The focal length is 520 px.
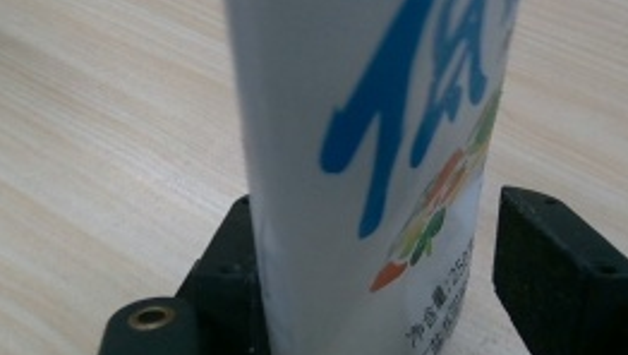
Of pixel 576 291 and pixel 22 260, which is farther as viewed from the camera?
pixel 22 260

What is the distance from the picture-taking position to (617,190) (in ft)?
0.63

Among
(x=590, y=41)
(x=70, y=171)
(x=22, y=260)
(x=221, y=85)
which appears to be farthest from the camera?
(x=590, y=41)

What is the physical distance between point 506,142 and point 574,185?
3.0cm

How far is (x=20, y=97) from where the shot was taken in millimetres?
210

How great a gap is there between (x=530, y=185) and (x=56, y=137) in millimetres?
177

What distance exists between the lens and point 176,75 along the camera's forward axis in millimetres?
221

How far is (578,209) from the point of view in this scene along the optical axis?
185 mm

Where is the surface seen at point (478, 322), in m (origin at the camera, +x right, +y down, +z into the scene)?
(0.051, 0.045, 0.157)

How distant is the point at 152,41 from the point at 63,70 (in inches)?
1.49

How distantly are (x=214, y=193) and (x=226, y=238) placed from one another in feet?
0.34

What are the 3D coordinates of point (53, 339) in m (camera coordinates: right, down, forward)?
(-0.073, 0.046, 0.151)

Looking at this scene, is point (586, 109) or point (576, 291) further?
point (586, 109)

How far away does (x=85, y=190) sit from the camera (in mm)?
183

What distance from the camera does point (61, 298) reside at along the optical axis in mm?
158

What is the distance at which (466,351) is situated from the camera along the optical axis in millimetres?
152

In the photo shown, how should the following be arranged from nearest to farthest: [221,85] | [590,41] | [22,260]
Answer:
1. [22,260]
2. [221,85]
3. [590,41]

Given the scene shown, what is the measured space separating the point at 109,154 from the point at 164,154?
1.9 cm

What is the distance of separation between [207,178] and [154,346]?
0.13m

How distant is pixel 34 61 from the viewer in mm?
223

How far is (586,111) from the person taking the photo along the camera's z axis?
0.714 ft

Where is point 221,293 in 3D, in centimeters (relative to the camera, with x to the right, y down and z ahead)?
(-1.2, 1.6, 7.2)
